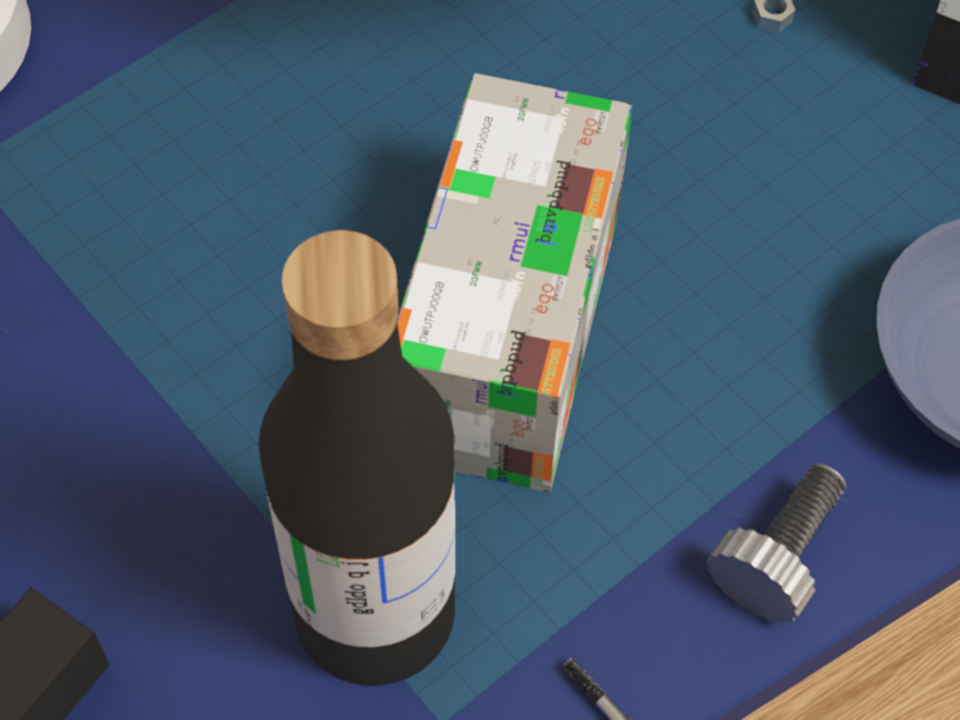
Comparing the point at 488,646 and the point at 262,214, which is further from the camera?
the point at 262,214

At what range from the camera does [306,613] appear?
2.059 feet

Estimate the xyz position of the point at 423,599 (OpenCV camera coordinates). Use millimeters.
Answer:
(-19, 80, 614)

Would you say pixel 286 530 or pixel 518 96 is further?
pixel 518 96

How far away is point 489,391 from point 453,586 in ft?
0.232

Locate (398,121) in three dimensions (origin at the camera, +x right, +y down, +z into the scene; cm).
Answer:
(-3.5, -10.3, 79.3)

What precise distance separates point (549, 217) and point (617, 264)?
0.090 m

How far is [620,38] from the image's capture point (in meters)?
0.817

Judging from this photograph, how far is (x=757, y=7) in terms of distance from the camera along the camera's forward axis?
816 mm

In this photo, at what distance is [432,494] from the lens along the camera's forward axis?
1.814 feet

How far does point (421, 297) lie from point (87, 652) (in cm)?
17.2

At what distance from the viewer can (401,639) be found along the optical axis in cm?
63.3

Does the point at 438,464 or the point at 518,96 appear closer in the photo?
the point at 438,464

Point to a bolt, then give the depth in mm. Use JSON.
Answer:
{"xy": [772, 556], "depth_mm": 653}

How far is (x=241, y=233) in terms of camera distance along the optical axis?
764 mm

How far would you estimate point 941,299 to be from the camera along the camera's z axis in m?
0.738

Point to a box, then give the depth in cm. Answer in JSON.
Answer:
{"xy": [515, 270], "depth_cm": 66.3}

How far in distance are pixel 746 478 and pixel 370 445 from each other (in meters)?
0.229

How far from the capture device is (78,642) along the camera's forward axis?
638mm
